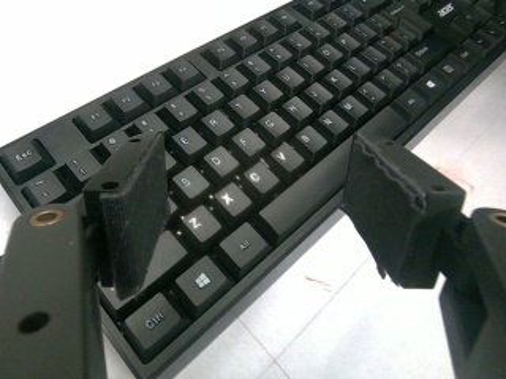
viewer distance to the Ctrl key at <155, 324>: 5.2 in
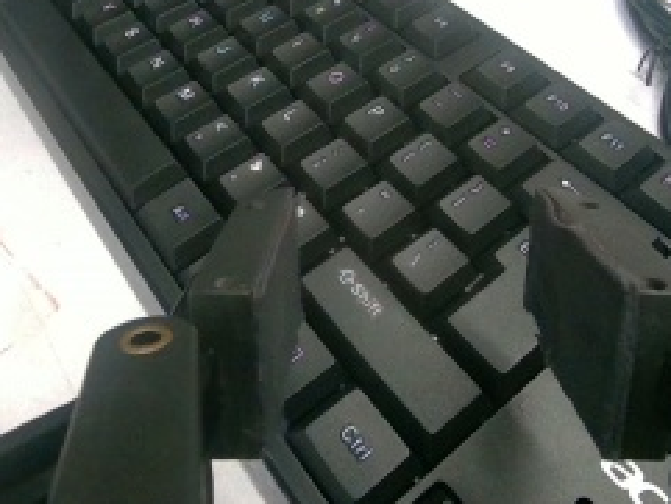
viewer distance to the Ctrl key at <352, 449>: 4.6 in
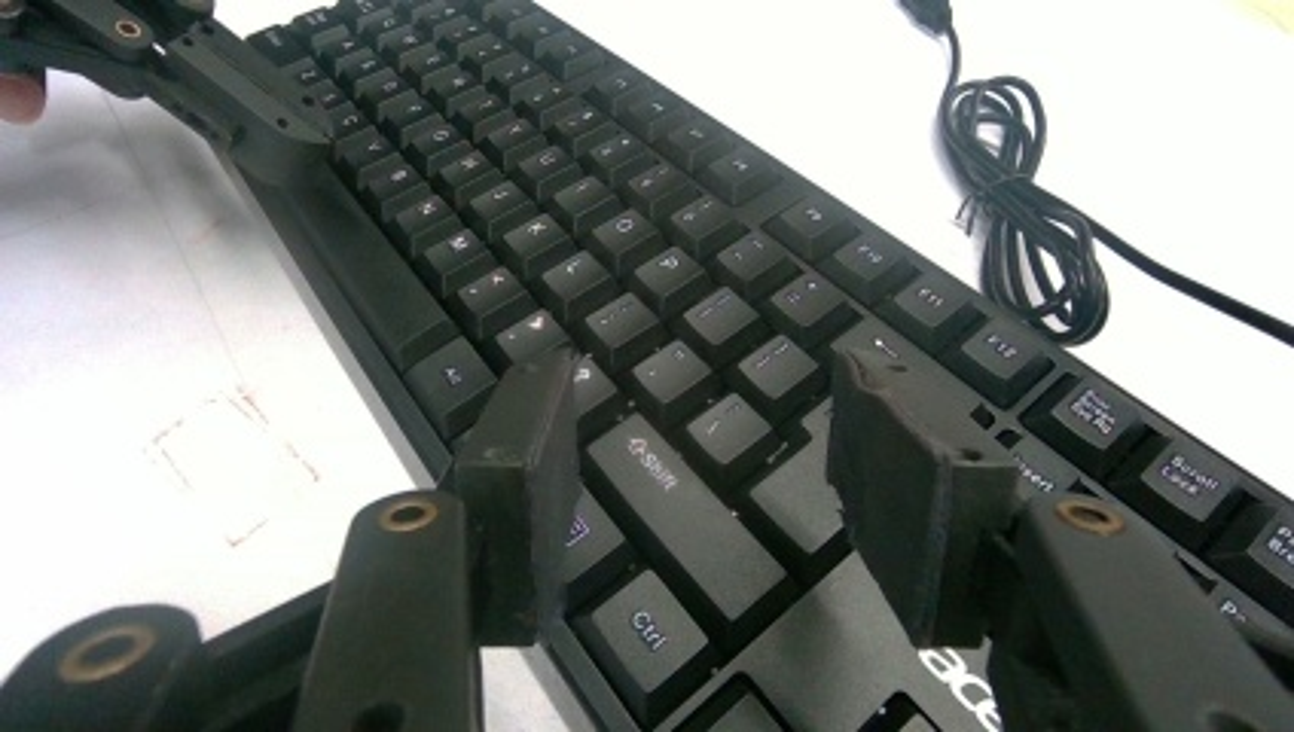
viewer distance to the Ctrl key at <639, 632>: 4.6 in
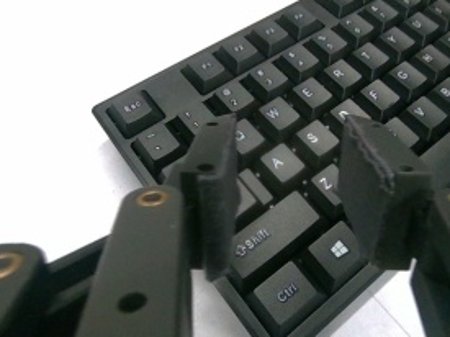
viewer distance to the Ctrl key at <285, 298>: 4.6 in
